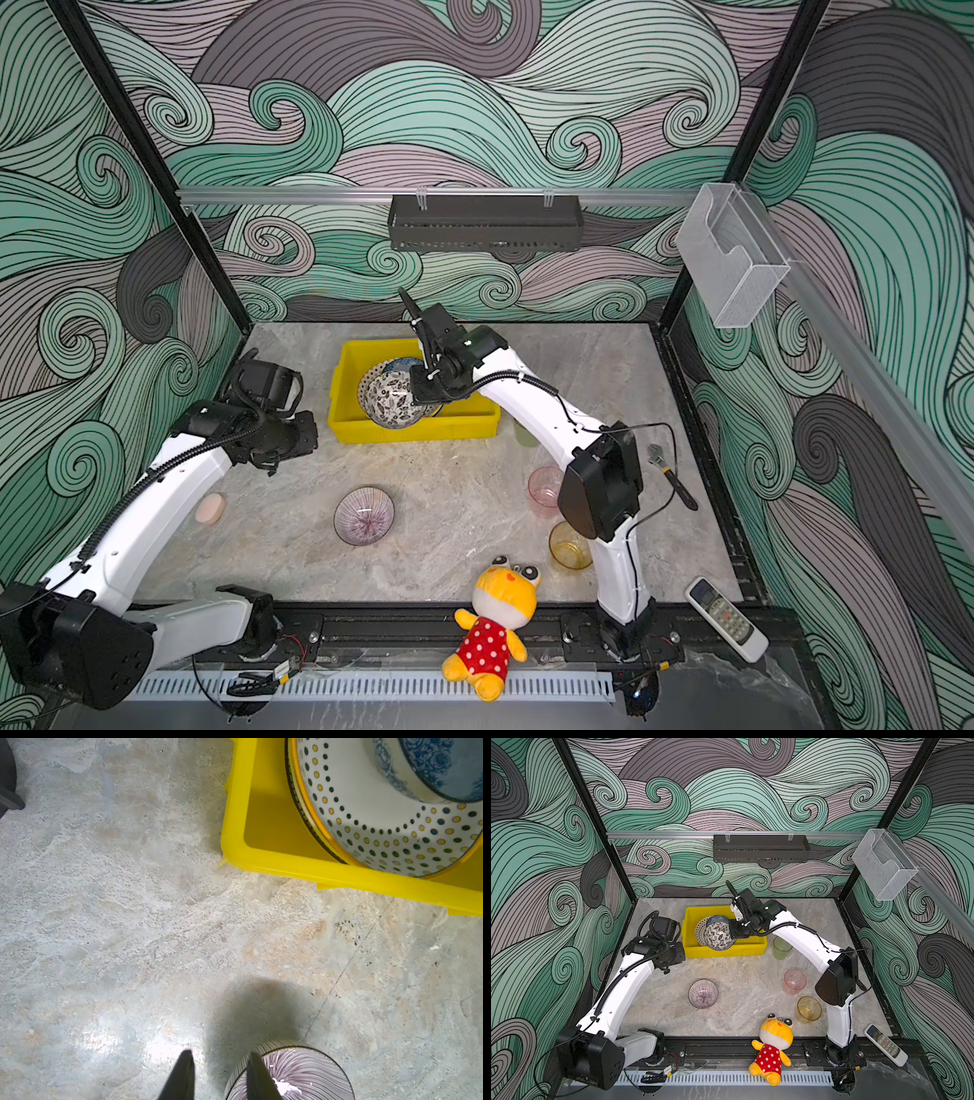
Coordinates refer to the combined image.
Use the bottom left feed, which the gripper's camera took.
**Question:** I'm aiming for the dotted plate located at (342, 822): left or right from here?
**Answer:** Right

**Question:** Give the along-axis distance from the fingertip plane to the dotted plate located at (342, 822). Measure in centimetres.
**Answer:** 18.4 centimetres

